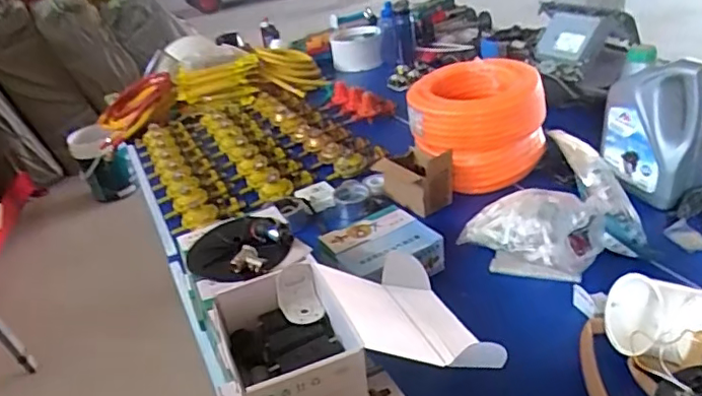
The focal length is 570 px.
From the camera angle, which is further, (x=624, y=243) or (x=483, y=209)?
(x=483, y=209)

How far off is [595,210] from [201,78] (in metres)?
1.467

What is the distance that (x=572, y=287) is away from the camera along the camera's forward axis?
98.1cm

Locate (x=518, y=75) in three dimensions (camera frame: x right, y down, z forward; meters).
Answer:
(0.403, -0.293, 1.371)

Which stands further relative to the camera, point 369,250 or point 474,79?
point 474,79

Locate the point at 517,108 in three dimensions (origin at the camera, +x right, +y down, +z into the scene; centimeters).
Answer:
(37.8, -20.3, 129.6)

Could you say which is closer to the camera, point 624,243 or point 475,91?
point 624,243

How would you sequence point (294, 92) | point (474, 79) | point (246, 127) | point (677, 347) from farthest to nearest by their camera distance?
point (294, 92) → point (246, 127) → point (474, 79) → point (677, 347)

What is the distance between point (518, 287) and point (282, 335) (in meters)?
0.517

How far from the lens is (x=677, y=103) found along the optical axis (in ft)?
3.756

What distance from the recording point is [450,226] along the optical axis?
3.954ft

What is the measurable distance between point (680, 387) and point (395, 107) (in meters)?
1.371

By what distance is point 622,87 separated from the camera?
1248 millimetres

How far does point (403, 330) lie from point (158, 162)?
1142 millimetres

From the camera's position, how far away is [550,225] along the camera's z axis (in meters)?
1.060

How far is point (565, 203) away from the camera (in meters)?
1.048

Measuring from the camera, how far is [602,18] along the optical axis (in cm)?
188.3

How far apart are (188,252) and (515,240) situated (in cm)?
59.4

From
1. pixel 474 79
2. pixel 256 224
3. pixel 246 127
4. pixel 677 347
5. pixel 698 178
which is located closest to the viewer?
pixel 677 347

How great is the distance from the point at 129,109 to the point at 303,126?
737mm

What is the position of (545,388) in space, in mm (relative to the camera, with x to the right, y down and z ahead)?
(294, 288, 866)

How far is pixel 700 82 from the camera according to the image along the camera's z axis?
3.567 feet

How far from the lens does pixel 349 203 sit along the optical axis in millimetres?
1315
